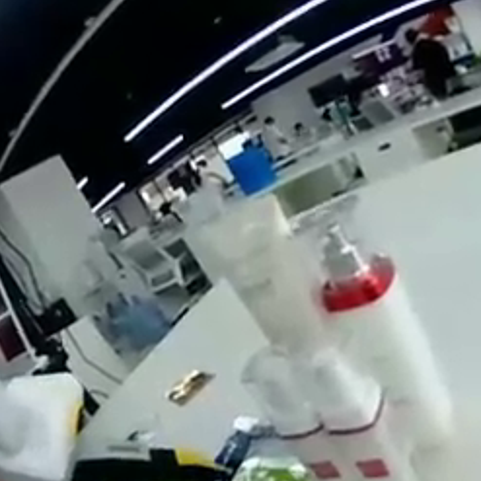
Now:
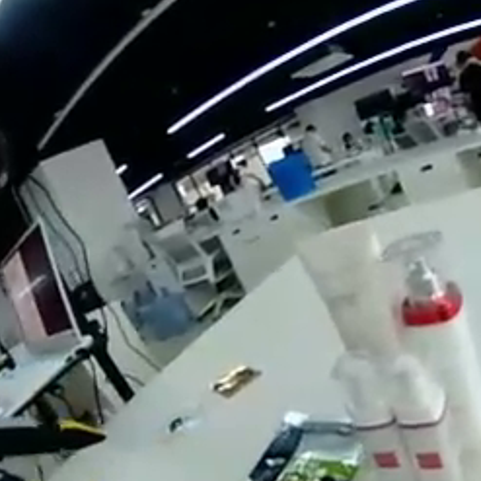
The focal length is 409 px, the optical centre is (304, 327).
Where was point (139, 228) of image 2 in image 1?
[104, 240]
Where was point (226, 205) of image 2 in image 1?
[188, 206]
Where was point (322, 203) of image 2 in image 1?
[284, 193]
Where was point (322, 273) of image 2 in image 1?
[230, 261]
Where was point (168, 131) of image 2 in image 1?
[125, 139]
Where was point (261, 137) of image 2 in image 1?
[220, 135]
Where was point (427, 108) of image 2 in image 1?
[382, 88]
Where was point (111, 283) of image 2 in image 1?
[83, 298]
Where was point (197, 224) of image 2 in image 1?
[163, 229]
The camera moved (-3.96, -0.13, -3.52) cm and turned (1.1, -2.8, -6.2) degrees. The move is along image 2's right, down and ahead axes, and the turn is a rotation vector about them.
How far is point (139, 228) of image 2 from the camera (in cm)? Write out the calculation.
Same point in image 1: (104, 240)
Lens distortion: too large to triangulate
Estimated depth ≈ 394.1 cm
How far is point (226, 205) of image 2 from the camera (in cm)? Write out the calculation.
Same point in image 1: (188, 206)
Lens distortion: too large to triangulate
Estimated depth ≈ 321.3 cm
